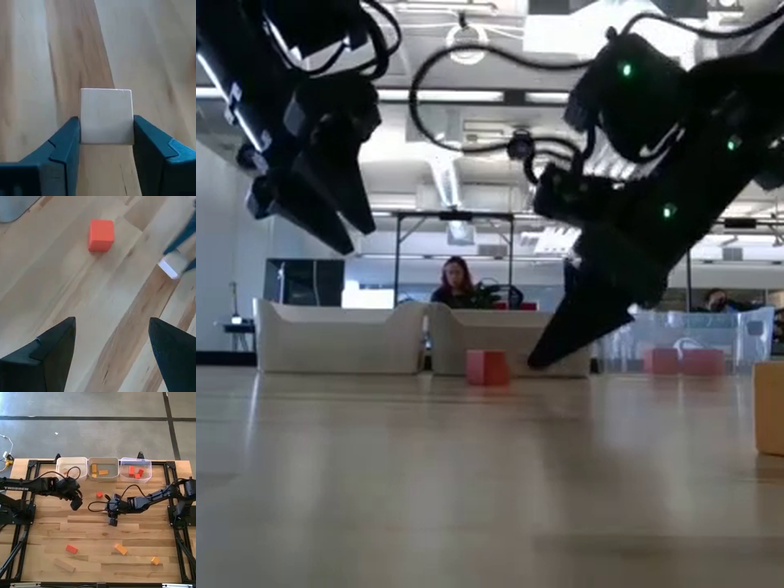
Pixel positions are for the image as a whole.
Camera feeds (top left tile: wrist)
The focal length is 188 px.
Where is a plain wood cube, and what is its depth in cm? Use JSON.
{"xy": [106, 124], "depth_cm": 9.7}
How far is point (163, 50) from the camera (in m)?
0.15
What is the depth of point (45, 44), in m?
0.15
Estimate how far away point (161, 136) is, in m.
0.08
